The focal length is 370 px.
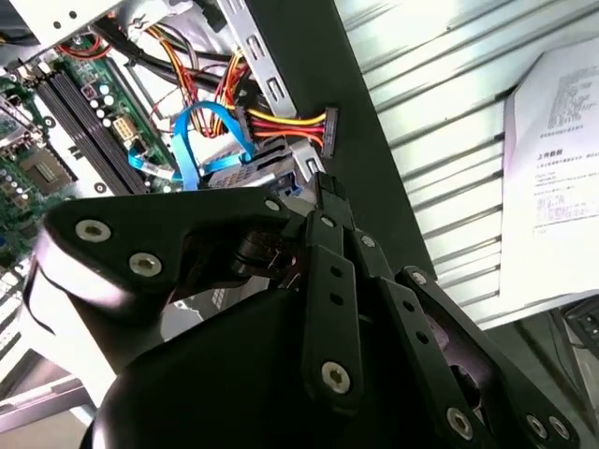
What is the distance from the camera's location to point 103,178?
36.2 cm

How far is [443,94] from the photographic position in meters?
0.348

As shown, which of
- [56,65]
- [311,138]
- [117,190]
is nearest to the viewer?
[311,138]

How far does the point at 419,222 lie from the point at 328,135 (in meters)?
0.270

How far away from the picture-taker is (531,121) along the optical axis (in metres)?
0.349

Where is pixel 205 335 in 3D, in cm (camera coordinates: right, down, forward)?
(-1.8, 2.1, 7.0)

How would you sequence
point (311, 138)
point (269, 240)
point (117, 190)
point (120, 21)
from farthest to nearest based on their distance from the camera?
point (117, 190)
point (120, 21)
point (311, 138)
point (269, 240)

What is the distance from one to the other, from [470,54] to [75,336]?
1.215 feet

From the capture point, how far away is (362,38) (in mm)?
324

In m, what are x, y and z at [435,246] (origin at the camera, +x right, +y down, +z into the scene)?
(0.160, 0.028, 0.430)

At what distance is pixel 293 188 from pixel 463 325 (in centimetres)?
14.4

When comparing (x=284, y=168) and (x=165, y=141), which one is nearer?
(x=284, y=168)

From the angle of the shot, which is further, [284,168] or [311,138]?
[284,168]

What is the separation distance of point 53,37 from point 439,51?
0.295 meters

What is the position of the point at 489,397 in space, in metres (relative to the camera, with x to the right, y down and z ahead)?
(0.048, 0.044, 0.093)

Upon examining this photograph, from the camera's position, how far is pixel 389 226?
0.719ft

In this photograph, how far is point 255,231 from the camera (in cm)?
10.9

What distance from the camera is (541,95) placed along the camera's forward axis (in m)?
0.339

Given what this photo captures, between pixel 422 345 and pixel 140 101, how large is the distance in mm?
342

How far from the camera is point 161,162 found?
1.188ft

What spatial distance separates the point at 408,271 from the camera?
12.3cm

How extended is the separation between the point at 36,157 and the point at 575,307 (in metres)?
0.746
